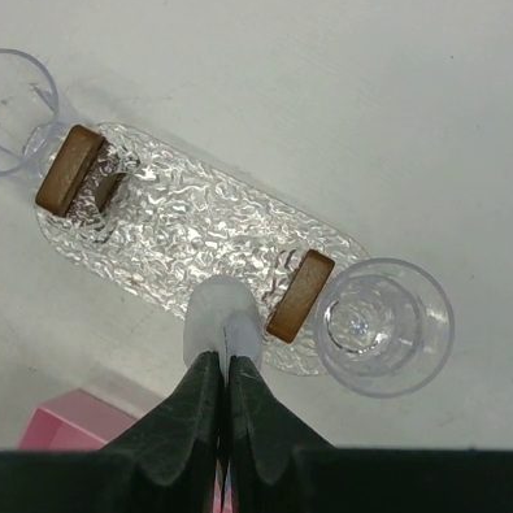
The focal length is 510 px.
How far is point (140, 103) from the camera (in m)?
0.408
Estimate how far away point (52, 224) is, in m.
0.410
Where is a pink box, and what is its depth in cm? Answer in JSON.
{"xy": [74, 421], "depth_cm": 34.2}
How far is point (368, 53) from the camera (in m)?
0.398
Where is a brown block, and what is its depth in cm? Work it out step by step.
Location: (311, 277)
Edge pixels: (278, 336), (323, 254)
Size in the image = sqrt((323 - 278)**2 + (336 - 254)**2) = 94 px
Real size ~ 5.8 cm
Depth = focal length * real size / size in the image = 510 * 5.8 / 94 = 31.5 cm
